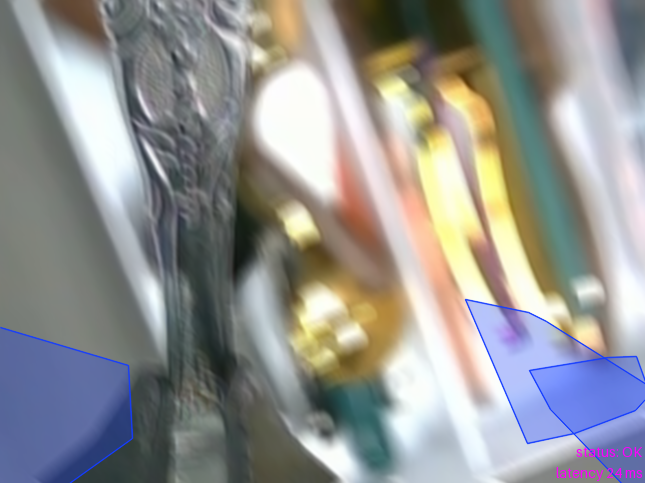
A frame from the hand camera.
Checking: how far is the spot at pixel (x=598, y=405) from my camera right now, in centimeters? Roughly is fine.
Estimated at 31 cm.
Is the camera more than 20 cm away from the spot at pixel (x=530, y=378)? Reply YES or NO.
YES
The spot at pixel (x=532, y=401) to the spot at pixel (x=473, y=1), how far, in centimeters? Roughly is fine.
About 14 cm, straight-line.
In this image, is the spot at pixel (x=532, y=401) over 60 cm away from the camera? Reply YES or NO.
NO
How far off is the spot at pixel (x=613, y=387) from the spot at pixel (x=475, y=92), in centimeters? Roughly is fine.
I'd say 12 cm.
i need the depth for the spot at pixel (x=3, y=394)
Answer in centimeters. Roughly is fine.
Around 29 cm.
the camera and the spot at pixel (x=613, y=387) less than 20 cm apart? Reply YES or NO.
NO
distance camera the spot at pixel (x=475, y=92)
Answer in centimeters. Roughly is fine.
Estimated at 30 cm.
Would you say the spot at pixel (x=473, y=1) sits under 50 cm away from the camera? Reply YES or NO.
YES
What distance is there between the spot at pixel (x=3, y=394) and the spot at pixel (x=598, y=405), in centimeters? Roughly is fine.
Roughly 21 cm.
